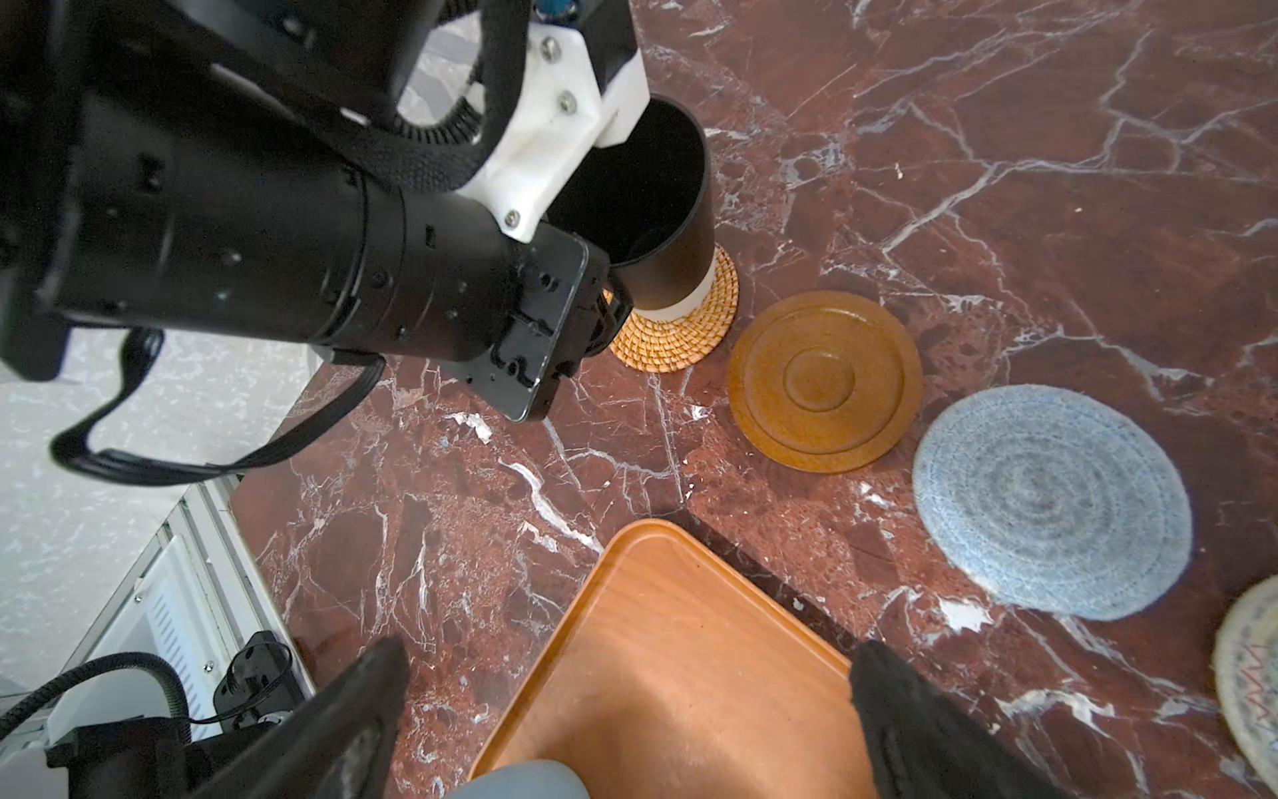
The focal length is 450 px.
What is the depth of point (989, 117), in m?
0.290
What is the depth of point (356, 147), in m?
0.112
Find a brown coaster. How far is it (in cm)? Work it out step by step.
Pixel: (827, 370)
Opposite edges: (825, 291), (825, 472)
Span in the image = 472 − 291 = 181 px
True span ≈ 10.8 cm
Distance = focal length × true span / span in the image = 450 × 10.8 / 181 = 26.9 cm
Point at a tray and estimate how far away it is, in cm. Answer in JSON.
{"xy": [685, 694], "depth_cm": 26.1}
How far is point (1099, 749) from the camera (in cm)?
19.8
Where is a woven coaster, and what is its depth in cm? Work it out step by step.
Pixel: (649, 345)
Opposite edges: (630, 366), (738, 278)
Span in the image = √((738 − 630)² + (366 − 278)²) = 139 px
True span ≈ 9.6 cm
Distance = focal length × true span / span in the image = 450 × 9.6 / 139 = 31.1 cm
